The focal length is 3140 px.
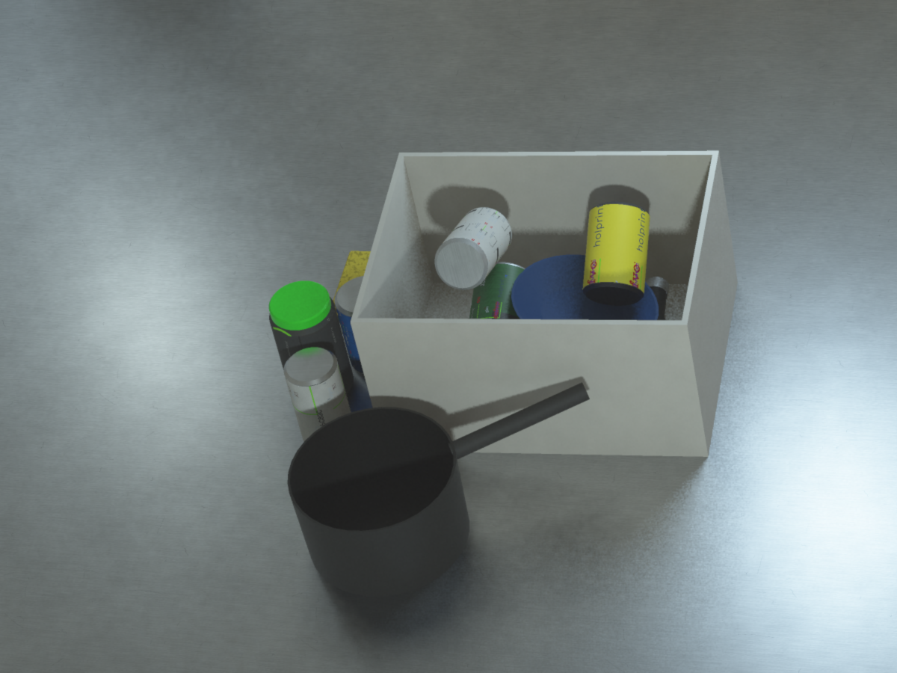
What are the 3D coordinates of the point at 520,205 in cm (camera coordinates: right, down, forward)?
(9.0, -16.3, 390.8)

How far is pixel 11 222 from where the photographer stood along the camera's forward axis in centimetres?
426.7

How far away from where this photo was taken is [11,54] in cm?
453.9

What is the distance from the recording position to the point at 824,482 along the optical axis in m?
3.677

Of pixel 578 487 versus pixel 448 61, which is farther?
pixel 448 61

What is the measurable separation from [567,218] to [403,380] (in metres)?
0.331

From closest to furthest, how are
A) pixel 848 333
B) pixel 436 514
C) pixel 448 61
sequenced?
pixel 436 514, pixel 848 333, pixel 448 61

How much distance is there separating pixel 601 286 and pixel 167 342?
0.615 m

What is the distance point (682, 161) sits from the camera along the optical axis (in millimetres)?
3807

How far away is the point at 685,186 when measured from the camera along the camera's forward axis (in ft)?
12.582

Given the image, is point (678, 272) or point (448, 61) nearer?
point (678, 272)

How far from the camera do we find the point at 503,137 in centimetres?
422.2

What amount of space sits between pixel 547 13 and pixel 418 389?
33.45 inches

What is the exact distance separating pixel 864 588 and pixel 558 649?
1.159ft

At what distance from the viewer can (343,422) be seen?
3.729 meters

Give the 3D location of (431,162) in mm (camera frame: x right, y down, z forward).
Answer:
(-21, -215, 3884)

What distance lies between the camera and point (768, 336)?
3865 mm

